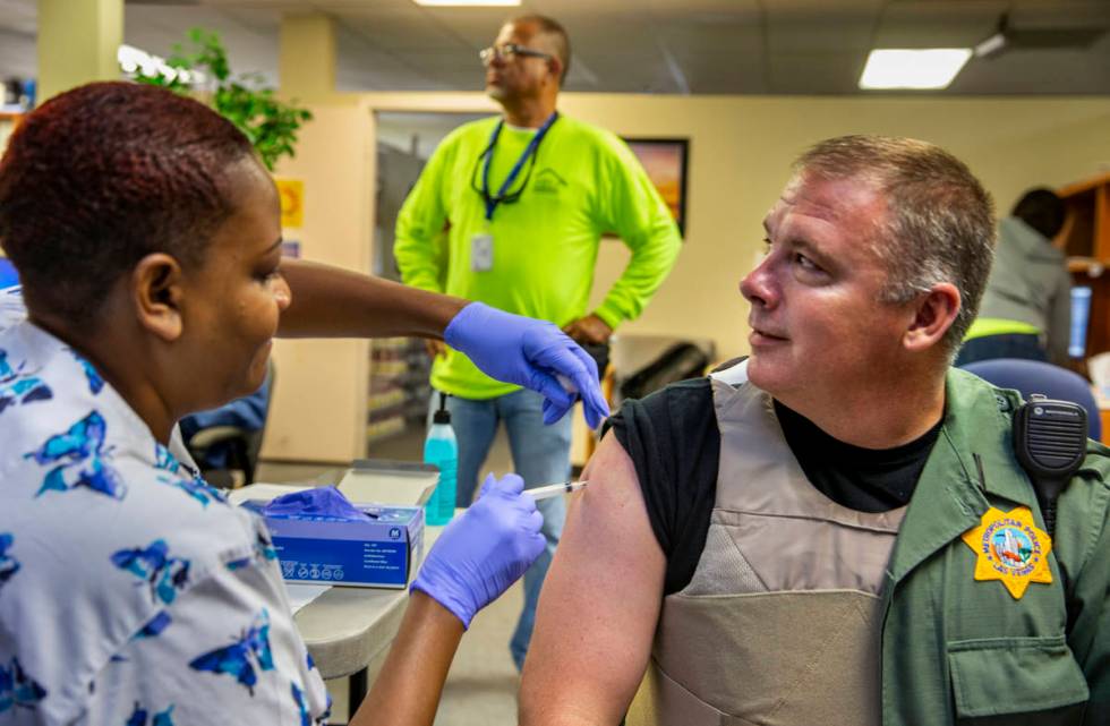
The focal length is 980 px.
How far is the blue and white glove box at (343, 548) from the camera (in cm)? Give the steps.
Edge pixels: (271, 542), (423, 547)
Physical span ≈ 20.7 cm
Apparent span = √((423 − 271)² + (547 − 542)²) = 152 px
Distance from the camera = focal length × physical span / apparent span = 980 × 20.7 / 152 = 133.5 cm
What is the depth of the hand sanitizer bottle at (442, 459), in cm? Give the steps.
Edge pixels: (440, 392), (440, 525)
Physical span ≈ 27.4 cm
Apparent span = 525 − 392 = 133 px
Distance from the camera = focal length × physical span / apparent span = 980 × 27.4 / 133 = 201.9 cm
